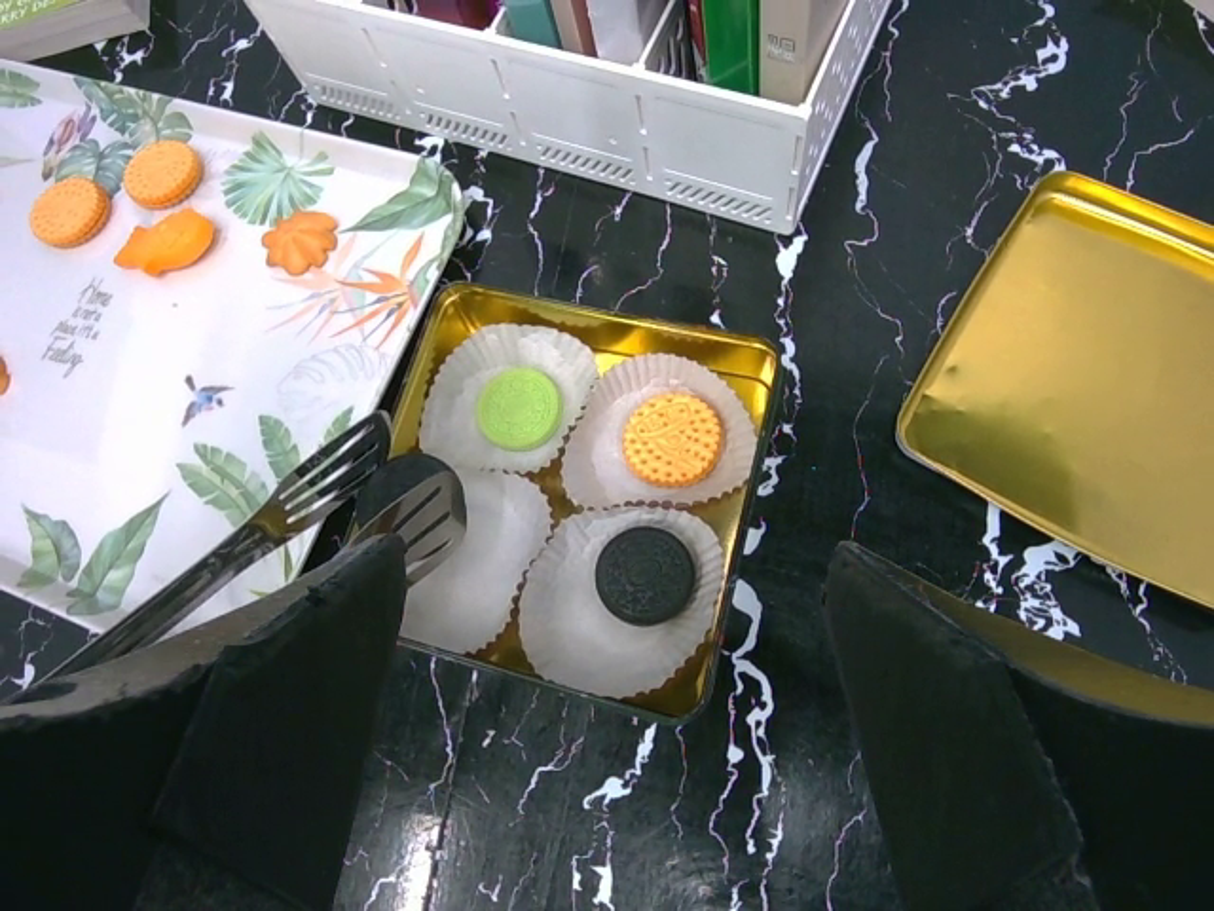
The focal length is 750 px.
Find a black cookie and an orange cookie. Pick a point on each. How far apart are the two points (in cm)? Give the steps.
Black cookie: at (647, 568), depth ≈ 34.1 cm
Orange cookie: at (672, 435), depth ≈ 36.1 cm
Offset across the image ≈ 6.3 cm
Depth offset = 36.1 - 34.1 = 2.0 cm
Distance = √(offset across the image² + depth offset²) = √(6.3² + 2.0²) = 6.6 cm
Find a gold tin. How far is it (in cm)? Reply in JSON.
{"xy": [1059, 399], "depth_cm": 35.5}
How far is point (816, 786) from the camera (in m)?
0.321
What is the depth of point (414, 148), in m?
0.459
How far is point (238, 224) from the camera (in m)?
0.450
